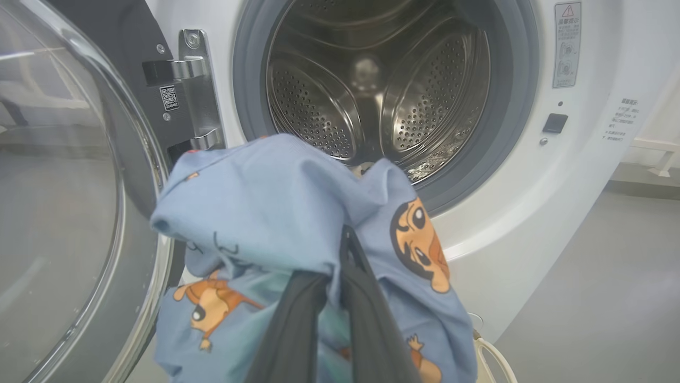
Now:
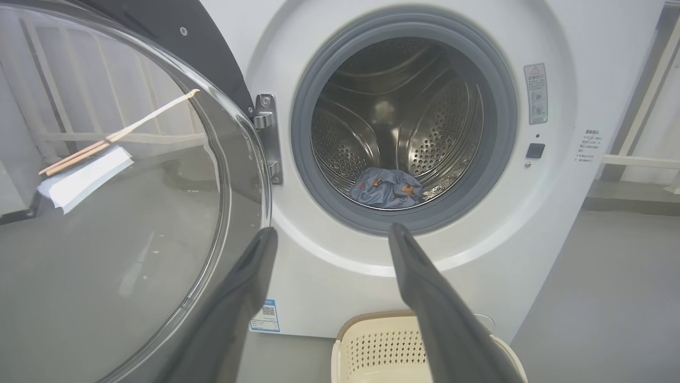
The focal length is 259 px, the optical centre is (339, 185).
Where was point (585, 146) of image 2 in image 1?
[618, 119]
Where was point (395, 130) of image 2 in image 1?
[379, 95]
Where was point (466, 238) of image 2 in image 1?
[458, 229]
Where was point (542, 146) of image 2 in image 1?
[564, 117]
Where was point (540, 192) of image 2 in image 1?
[553, 176]
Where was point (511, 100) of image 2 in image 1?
[534, 52]
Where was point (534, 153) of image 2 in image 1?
[553, 127]
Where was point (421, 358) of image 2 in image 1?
hidden
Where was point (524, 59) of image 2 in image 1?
out of view
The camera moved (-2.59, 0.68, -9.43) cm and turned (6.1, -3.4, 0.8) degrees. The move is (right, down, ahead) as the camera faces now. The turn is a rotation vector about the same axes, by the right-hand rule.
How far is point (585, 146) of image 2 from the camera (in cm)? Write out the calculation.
In image 1: (618, 119)
Lens distortion: too large to triangulate
Estimated depth ≈ 34.4 cm
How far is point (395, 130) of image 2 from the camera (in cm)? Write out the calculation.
In image 1: (379, 95)
Lens distortion: small
With the camera's turn undone = (379, 95) rotated by (-6.1, 3.4, -0.8) degrees = (392, 124)
Parallax in y = 124 - 130 = -6 px, too small to triangulate
Estimated depth ≈ 67.0 cm
